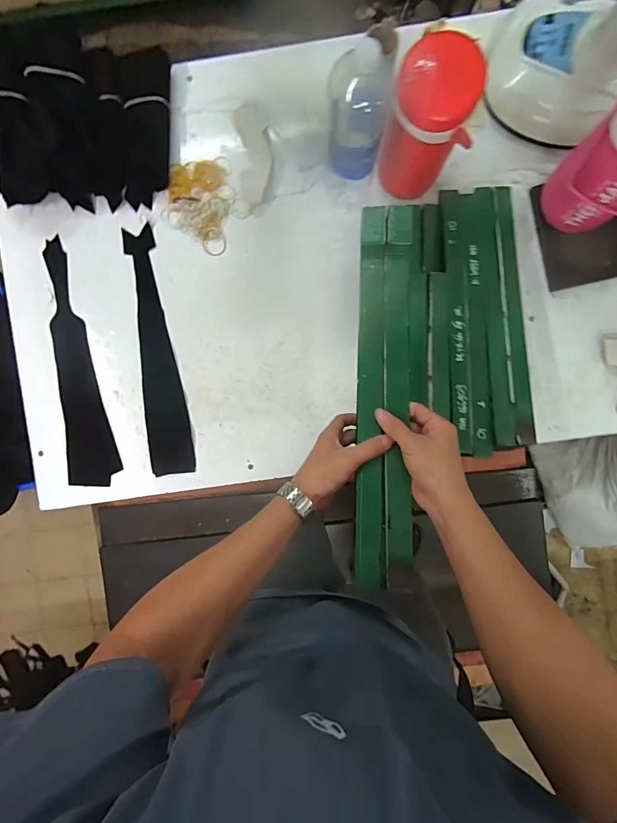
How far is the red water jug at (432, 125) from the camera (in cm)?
62.6
